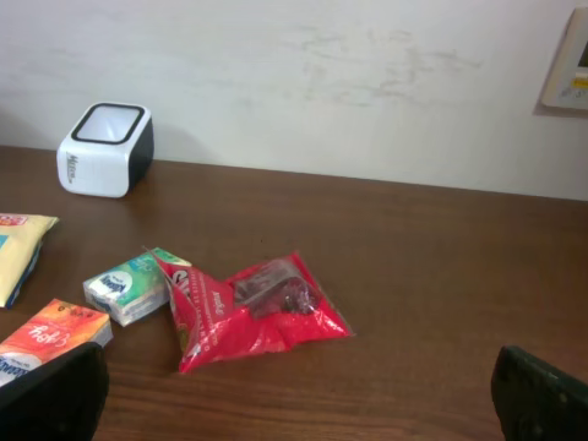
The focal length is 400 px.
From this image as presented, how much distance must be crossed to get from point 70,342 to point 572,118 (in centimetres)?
68.7

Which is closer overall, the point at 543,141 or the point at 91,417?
the point at 91,417

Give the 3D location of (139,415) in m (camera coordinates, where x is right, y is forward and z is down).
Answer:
(-0.101, 0.258, 0.127)

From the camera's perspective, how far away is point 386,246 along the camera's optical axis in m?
0.466

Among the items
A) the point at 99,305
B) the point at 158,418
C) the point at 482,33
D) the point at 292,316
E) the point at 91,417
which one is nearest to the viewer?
the point at 91,417

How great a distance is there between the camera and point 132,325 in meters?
0.326

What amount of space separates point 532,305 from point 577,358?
66 millimetres

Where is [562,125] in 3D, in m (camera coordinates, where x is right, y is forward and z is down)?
(0.403, 0.586, -0.142)

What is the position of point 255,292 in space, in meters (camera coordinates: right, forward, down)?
(-0.031, 0.317, 0.057)

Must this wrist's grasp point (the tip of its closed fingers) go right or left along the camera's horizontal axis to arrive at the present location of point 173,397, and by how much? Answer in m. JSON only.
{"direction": "left", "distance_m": 0.083}

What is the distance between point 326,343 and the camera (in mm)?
327

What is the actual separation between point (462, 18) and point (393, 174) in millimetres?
234

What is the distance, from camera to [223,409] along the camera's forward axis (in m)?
0.268

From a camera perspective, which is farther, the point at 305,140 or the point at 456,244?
the point at 305,140

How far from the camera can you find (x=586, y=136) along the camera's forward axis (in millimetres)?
593

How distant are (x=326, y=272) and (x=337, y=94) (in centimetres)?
29.0

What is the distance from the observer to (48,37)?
0.554 meters

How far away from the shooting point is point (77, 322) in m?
0.287

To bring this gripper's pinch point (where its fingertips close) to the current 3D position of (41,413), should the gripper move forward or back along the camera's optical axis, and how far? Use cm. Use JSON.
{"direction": "back", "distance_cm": 2.3}

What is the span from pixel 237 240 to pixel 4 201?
0.959 feet

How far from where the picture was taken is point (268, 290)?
318 millimetres

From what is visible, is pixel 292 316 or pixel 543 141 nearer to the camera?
pixel 292 316

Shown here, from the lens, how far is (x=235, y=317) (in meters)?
0.278

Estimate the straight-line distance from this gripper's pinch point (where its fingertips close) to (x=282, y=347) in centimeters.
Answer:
22.1

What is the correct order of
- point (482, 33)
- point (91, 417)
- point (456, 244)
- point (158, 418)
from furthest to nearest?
1. point (482, 33)
2. point (456, 244)
3. point (158, 418)
4. point (91, 417)

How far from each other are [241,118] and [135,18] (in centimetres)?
19.3

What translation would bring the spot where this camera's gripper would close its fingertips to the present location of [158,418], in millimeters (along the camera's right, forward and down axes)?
(-89, 163, 94)
